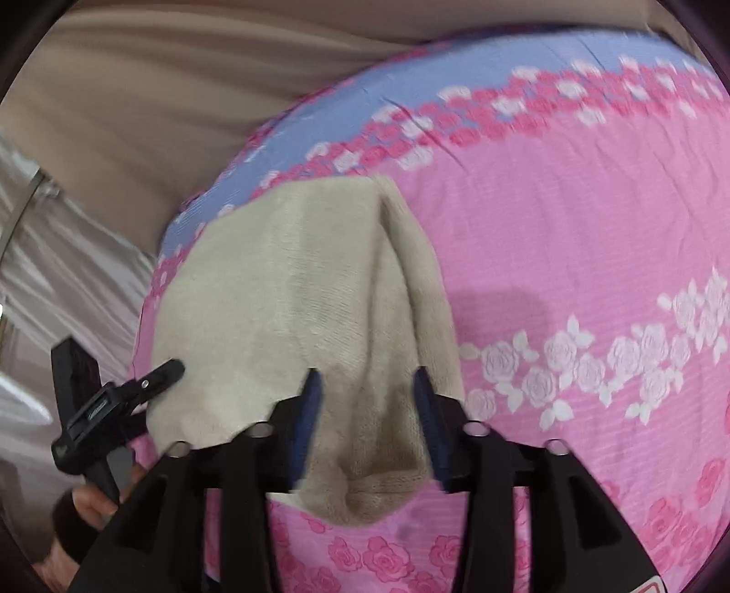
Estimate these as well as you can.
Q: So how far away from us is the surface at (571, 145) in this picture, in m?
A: Approximately 0.155 m
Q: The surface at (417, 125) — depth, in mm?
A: Approximately 254 mm
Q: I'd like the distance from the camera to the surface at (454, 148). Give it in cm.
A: Approximately 21.4 cm
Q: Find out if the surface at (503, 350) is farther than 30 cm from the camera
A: No
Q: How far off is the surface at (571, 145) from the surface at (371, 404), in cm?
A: Approximately 24.2 cm
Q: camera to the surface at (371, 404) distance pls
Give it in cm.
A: Approximately 13.1 cm
